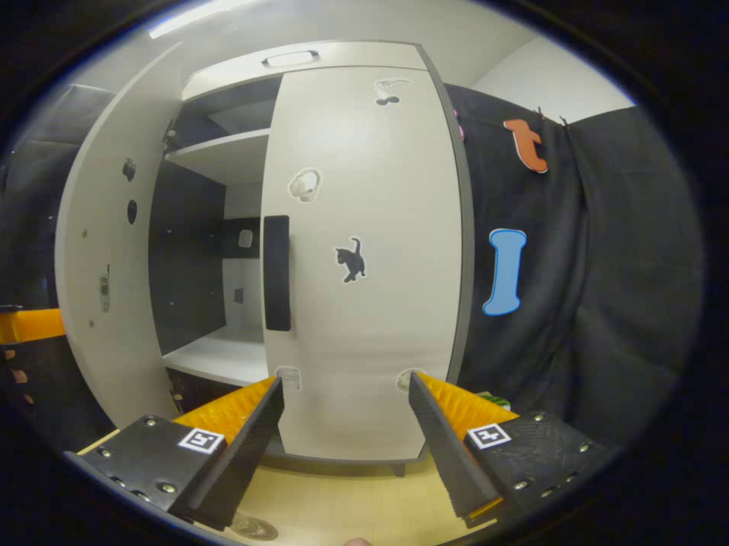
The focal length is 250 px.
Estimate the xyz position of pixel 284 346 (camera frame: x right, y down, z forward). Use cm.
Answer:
(-10.0, 10.5, 28.1)

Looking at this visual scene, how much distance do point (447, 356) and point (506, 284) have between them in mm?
502

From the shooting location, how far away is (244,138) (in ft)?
1.043

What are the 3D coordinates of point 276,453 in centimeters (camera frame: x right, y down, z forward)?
(-16.8, 42.1, 34.0)

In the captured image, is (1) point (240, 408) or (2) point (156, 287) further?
(2) point (156, 287)

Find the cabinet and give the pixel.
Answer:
(304, 57)

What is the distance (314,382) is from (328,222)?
232 mm

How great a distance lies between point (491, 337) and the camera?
67.2 cm

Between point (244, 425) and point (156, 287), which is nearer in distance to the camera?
point (244, 425)

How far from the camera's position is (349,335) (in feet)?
0.921

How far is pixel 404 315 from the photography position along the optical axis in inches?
11.02

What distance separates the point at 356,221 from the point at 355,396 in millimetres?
257

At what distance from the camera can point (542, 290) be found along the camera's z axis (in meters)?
0.650

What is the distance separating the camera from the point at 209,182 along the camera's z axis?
47.1 cm

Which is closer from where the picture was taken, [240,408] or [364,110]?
[240,408]

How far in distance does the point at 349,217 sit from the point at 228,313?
1.590 ft

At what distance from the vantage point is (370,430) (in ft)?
0.963

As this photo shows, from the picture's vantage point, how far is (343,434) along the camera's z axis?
29.4 centimetres
